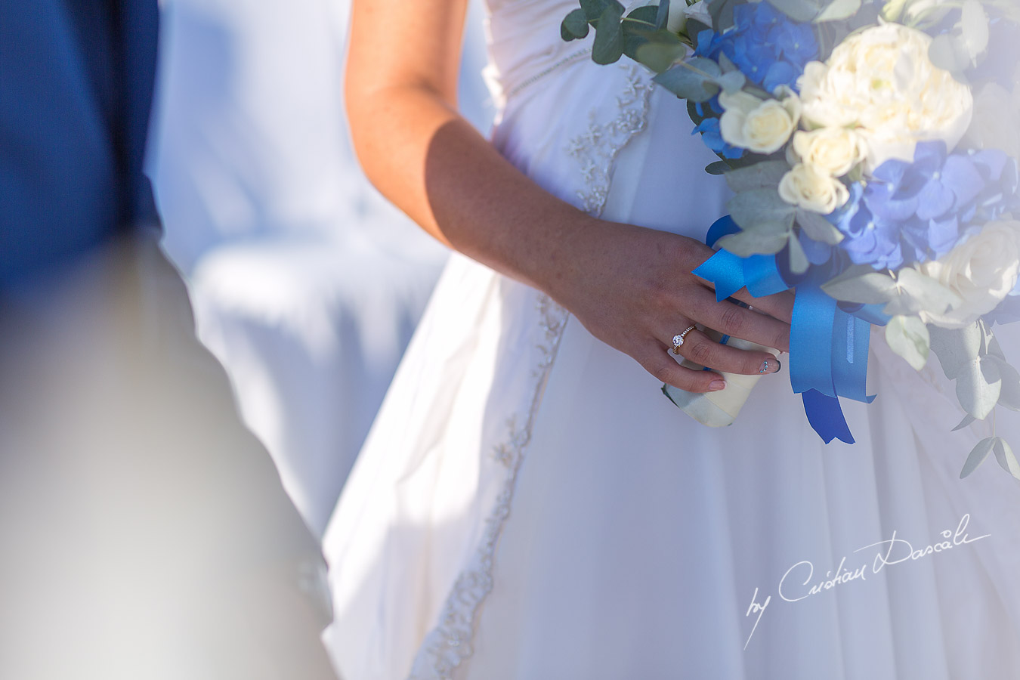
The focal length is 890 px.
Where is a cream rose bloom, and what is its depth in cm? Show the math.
Pixel: (885, 93)
Endpoints: (804, 72), (971, 113)
Size in the image = sqrt((971 - 804)**2 + (113 - 72)**2) = 172 px
Real size ~ 11.0 cm
Depth = focal length * real size / size in the image = 890 * 11.0 / 172 = 56.9 cm
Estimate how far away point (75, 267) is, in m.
0.467
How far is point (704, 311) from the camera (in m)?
0.678
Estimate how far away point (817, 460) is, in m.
0.771
